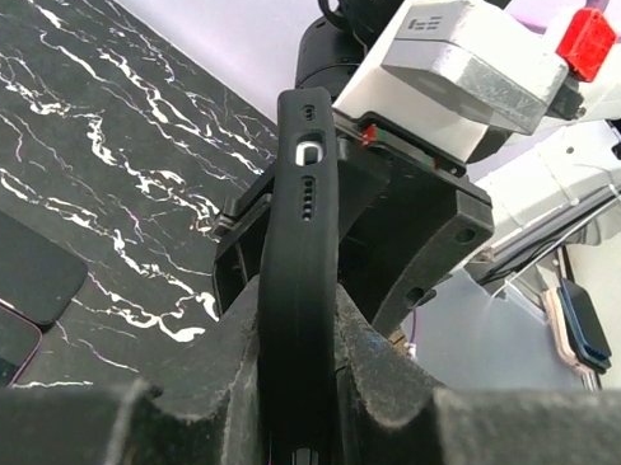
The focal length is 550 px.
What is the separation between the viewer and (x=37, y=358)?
1.324 ft

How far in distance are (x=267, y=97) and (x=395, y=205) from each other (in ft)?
1.977

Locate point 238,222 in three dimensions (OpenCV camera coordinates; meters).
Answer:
(-0.032, -0.004, 0.244)

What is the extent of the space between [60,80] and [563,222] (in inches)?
26.63

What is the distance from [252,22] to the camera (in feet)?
2.390

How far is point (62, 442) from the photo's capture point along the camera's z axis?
0.032 meters

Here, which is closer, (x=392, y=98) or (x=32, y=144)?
(x=392, y=98)

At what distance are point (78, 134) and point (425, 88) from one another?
45.2cm

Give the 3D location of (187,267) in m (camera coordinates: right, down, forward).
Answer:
(-0.120, 0.034, 0.538)

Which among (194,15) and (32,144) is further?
(194,15)

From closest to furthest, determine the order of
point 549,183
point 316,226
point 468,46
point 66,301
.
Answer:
point 316,226 < point 468,46 < point 66,301 < point 549,183

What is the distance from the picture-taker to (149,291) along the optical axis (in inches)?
19.52

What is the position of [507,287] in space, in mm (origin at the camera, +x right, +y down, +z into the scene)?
(335, 94, 940)

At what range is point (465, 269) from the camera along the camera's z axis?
876 mm

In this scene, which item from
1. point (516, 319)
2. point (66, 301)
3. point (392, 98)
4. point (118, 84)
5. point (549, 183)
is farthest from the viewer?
point (516, 319)

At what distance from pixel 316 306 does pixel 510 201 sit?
0.464 m

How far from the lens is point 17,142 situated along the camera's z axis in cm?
49.4

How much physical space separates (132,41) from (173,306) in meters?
0.368

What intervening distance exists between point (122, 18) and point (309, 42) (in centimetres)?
50.8

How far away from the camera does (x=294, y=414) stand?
8.6 cm

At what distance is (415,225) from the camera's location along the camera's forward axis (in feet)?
0.706

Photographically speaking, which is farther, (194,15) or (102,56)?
(194,15)

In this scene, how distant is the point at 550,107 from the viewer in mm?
167
